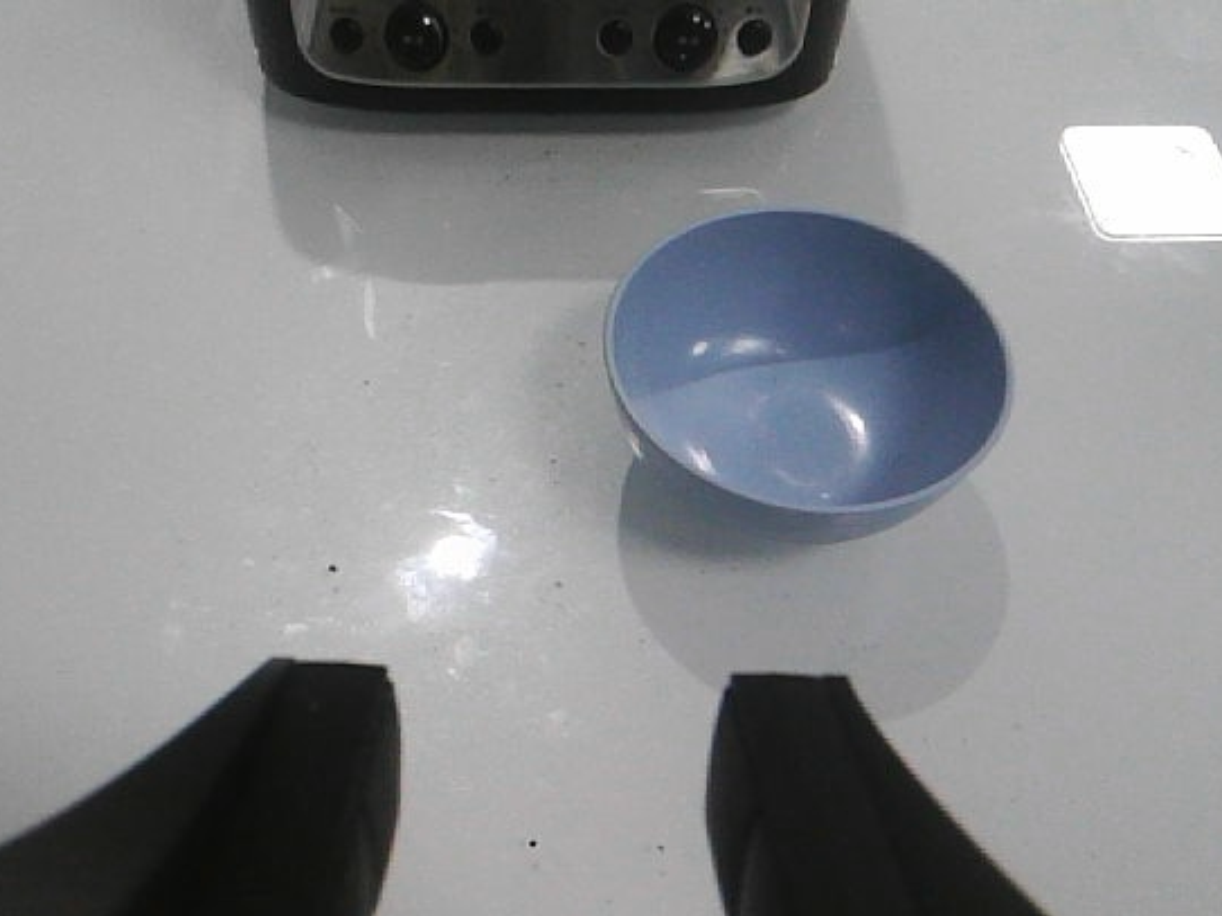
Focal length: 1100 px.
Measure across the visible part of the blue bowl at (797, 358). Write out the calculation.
Physical span ≈ 13.2 cm
Opposite edges: (631, 273), (979, 457)
Apparent span = √((979 − 631)² + (457 − 273)²) = 394 px
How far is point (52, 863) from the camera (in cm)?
7.8
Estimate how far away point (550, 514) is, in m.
0.391
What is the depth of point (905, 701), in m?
0.355
